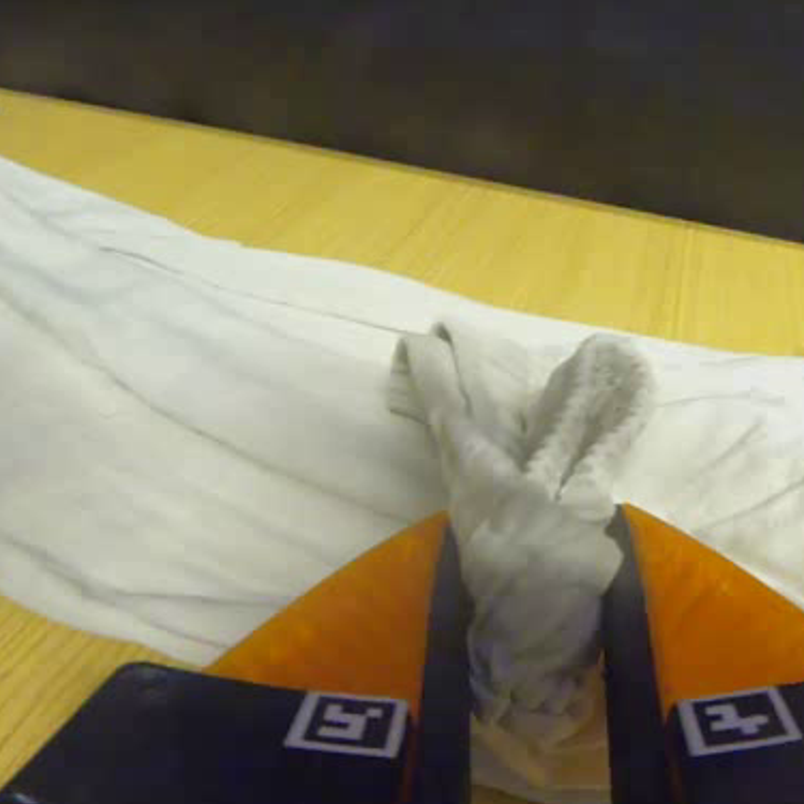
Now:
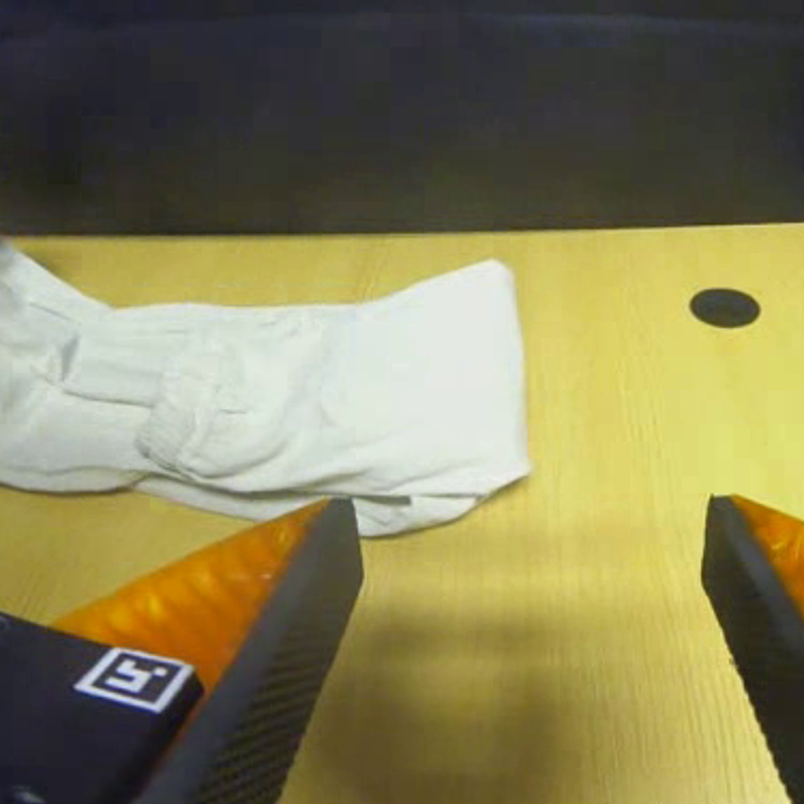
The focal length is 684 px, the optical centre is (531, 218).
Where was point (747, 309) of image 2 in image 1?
out of view
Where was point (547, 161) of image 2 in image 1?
out of view
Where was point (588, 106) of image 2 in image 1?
out of view
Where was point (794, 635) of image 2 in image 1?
on the gripper
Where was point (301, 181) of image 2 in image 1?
[618, 109]
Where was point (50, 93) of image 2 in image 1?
out of view
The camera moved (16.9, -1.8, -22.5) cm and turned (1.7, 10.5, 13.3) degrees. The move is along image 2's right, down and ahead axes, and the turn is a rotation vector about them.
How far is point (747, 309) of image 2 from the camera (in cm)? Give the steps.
Match in image 1: out of view, so can't triangulate
Depth by eye ≈ 50.8 cm
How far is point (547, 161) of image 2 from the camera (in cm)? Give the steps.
Match in image 1: out of view, so can't triangulate
Depth by eye ≈ 57.5 cm
